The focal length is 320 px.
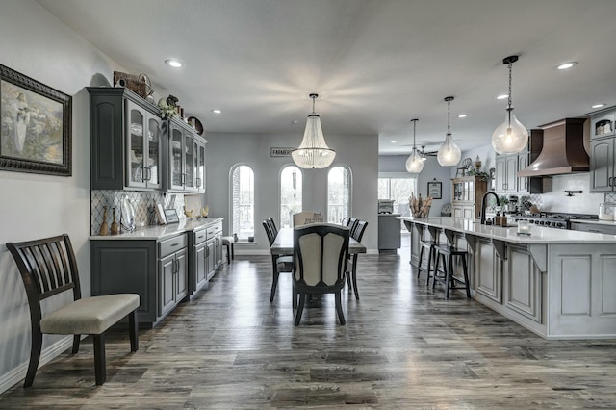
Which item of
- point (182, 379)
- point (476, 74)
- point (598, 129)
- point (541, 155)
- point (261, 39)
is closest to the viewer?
point (182, 379)

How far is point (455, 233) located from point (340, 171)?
329 cm

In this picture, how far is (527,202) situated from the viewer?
7238mm

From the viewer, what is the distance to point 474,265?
4.01 meters

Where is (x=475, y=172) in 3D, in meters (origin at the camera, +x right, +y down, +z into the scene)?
(4.51, -0.87, 8.55)

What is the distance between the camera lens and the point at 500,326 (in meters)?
3.14

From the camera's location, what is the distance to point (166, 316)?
3.43 meters

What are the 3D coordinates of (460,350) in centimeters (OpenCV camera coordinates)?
(126, 121, 264)

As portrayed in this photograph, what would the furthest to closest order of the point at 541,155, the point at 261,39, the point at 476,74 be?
1. the point at 541,155
2. the point at 476,74
3. the point at 261,39

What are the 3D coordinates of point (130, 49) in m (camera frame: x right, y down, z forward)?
(-1.71, -1.49, 3.06)

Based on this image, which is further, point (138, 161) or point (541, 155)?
point (541, 155)

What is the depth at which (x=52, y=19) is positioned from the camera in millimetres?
2502

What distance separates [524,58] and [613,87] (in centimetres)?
195

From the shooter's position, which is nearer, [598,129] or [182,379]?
[182,379]

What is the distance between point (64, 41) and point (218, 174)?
14.1ft

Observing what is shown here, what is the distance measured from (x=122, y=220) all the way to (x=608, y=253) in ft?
15.4

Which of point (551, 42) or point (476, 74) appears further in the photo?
point (476, 74)

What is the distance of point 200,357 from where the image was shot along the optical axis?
8.32 ft

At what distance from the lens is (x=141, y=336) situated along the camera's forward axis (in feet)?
9.55

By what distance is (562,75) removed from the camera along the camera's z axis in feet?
11.9

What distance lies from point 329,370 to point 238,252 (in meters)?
4.95

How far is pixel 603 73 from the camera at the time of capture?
360 centimetres

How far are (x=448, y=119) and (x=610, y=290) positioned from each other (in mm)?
3618
